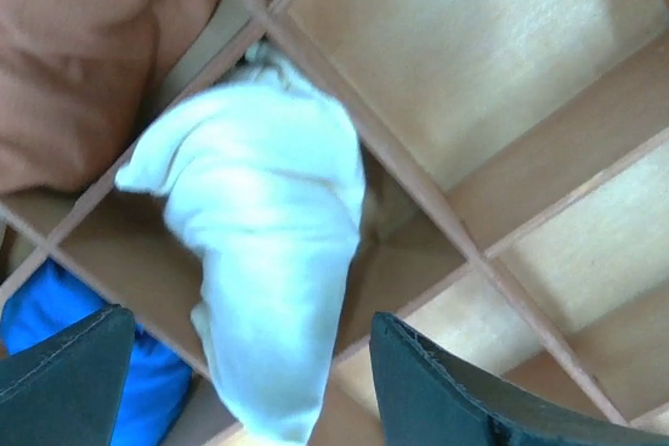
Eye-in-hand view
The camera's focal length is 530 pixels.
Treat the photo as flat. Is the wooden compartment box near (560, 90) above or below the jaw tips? above
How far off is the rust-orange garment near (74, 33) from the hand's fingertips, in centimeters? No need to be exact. 9 cm
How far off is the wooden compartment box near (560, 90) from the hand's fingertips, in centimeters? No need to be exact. 12 cm
